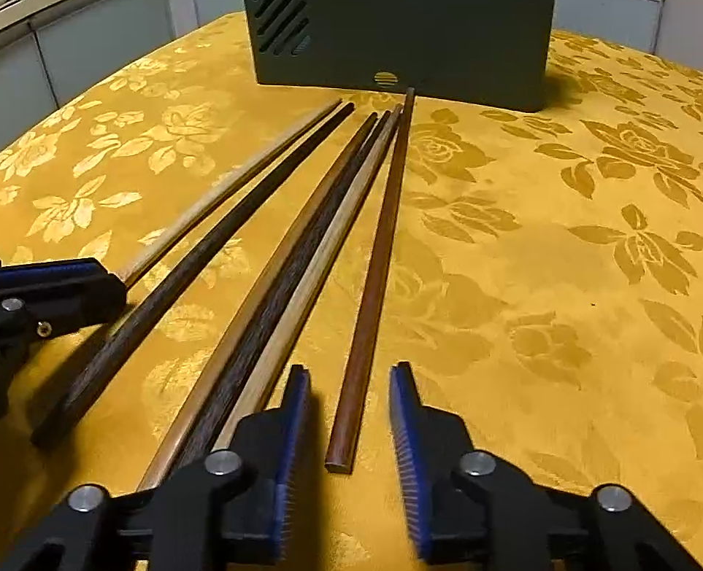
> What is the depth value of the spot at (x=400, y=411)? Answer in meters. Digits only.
0.105
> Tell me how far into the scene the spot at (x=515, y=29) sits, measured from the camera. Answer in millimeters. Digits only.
228
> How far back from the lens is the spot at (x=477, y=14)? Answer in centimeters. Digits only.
22.9
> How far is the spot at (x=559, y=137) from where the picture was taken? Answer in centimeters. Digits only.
24.0
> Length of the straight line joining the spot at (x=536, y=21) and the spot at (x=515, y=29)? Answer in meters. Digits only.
0.015
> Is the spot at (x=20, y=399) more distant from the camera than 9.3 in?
no
